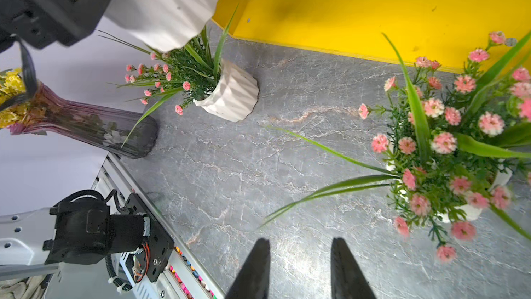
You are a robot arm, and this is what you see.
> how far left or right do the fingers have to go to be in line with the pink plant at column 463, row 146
9.6 cm to the right, roughly.
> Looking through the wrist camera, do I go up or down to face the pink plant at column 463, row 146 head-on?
Up from the camera's view.
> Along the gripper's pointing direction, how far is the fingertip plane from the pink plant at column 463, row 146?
Looks like 5.6 cm.
